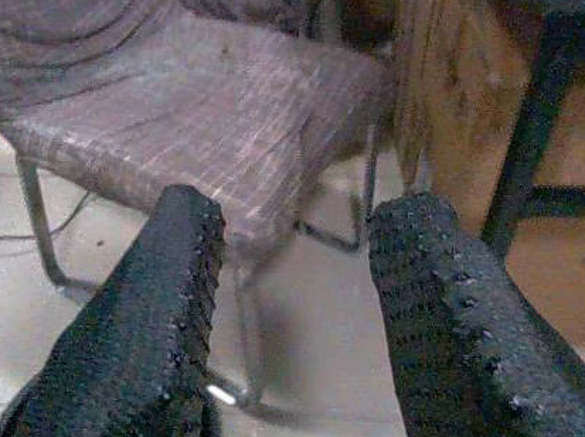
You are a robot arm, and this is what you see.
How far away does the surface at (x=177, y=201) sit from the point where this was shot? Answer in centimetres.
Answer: 9.2 cm.
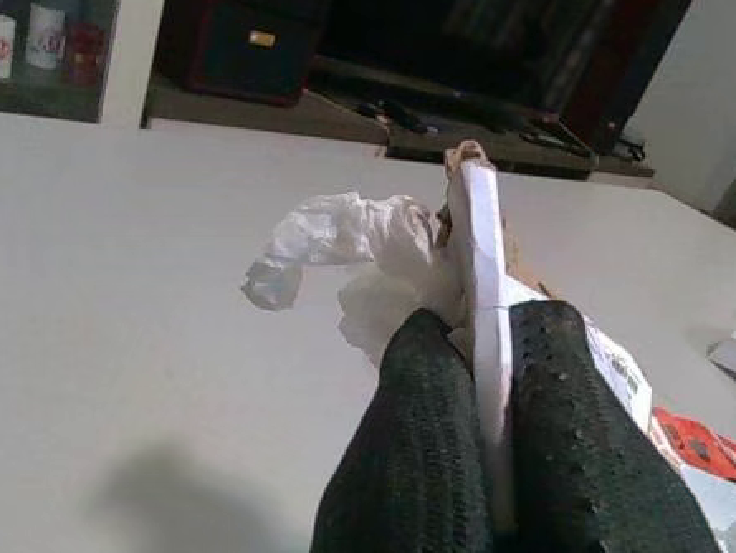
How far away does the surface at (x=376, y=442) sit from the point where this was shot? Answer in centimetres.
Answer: 6.6 cm.
